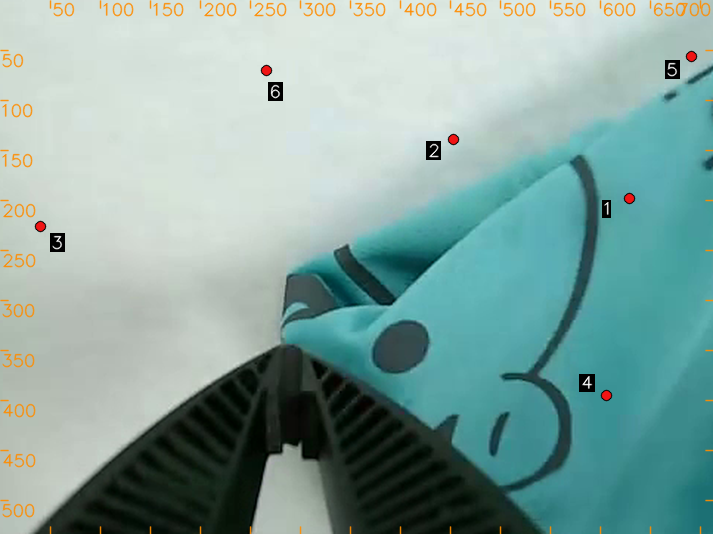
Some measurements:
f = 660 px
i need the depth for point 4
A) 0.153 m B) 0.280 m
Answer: A
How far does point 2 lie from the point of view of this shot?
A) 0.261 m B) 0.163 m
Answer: B
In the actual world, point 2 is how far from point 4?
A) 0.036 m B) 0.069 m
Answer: B
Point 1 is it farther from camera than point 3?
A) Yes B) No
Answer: B
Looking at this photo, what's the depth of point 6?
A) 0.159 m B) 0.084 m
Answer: A
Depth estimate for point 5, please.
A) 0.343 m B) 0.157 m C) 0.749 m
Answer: B
